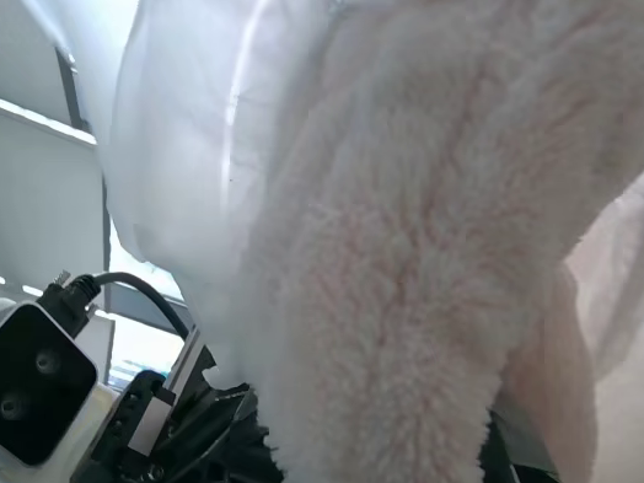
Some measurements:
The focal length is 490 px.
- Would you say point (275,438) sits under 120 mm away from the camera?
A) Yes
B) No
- A
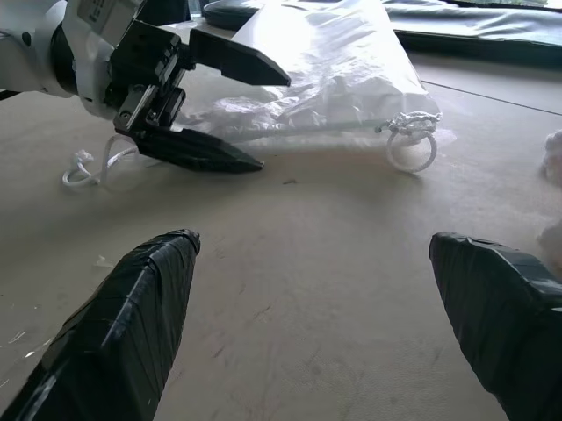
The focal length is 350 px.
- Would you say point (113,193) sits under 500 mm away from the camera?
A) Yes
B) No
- A
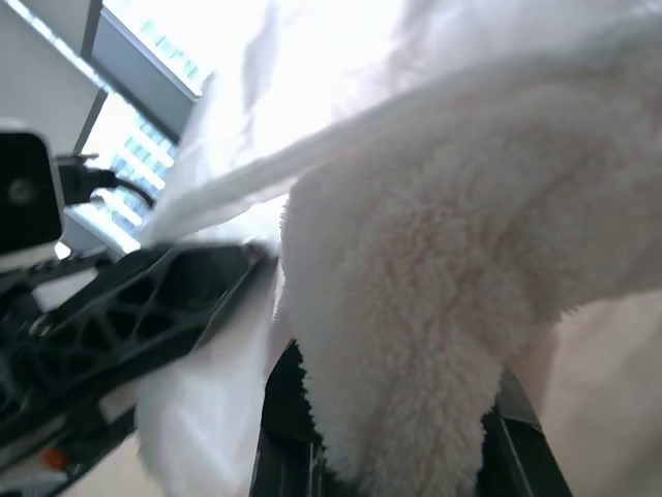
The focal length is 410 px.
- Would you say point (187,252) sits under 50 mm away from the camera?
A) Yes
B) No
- B
